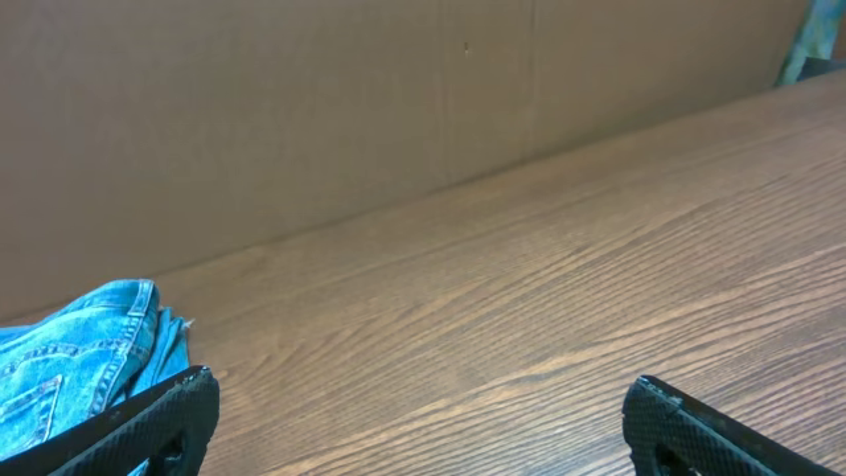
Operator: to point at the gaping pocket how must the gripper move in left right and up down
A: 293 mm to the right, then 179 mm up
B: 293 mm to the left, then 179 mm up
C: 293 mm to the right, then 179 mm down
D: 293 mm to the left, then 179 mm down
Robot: D
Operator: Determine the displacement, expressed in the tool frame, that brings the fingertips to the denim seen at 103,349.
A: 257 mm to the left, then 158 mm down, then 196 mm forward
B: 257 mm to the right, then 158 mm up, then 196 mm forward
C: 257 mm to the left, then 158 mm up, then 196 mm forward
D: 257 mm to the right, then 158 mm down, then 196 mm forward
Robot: A
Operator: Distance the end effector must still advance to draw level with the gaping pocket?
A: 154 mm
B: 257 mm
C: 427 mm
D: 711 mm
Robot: A
